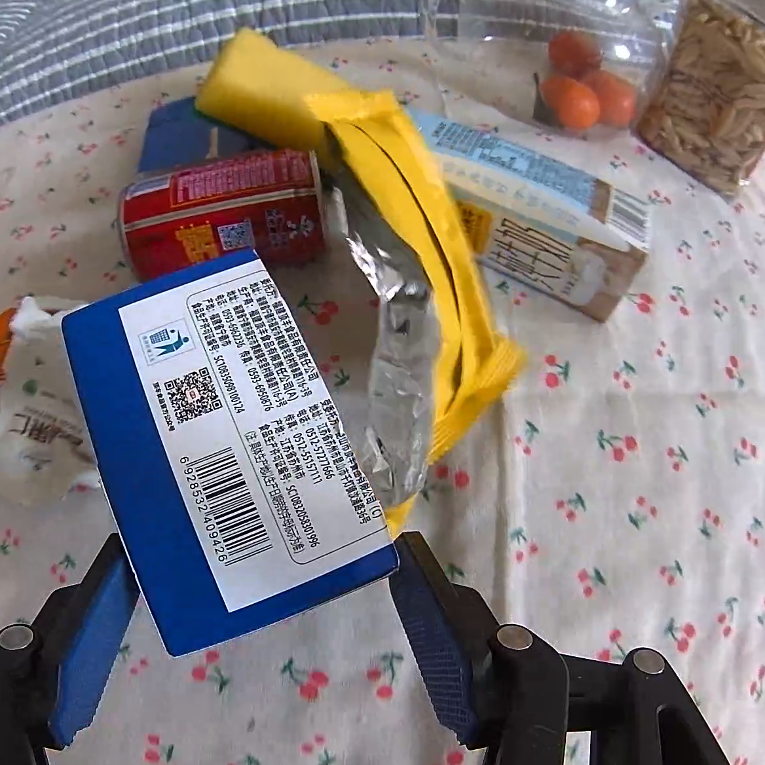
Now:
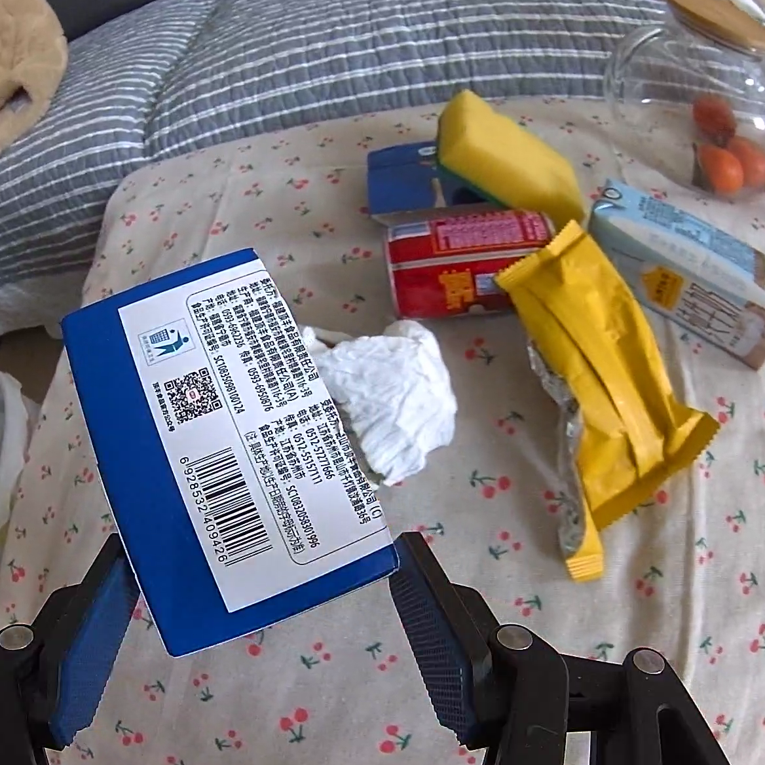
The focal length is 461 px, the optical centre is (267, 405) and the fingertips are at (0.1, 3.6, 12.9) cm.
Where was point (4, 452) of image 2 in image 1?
out of view
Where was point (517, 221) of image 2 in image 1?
[271, 162]
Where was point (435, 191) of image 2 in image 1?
[210, 142]
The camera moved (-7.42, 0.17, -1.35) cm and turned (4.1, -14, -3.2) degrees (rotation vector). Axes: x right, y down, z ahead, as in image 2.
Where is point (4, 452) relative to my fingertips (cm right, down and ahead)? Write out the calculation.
In image 1: out of view, so can't triangulate
Estimated depth ≈ 30.6 cm
Right of the camera ≈ -19.8 cm
Down from the camera ≈ 3.6 cm
From the fingertips = (right, down, depth) − fingertips = (-19.8, 3.6, 30.6) − (0.1, 3.6, 12.9) = (-19.9, 0.0, 17.7) cm
If I closed now, would that point be between the fingertips? no
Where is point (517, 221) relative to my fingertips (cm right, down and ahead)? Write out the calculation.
In image 1: (271, 162)
Lens distortion: too large to triangulate
Estimated depth ≈ 17.9 cm
Right of the camera ≈ 11.6 cm
Down from the camera ≈ -8.5 cm
From the fingertips = (right, down, depth) − fingertips = (11.6, -8.5, 17.9) − (0.1, 3.6, 12.9) = (11.5, -12.1, 5.0) cm
If I closed now, would that point be between the fingertips? no
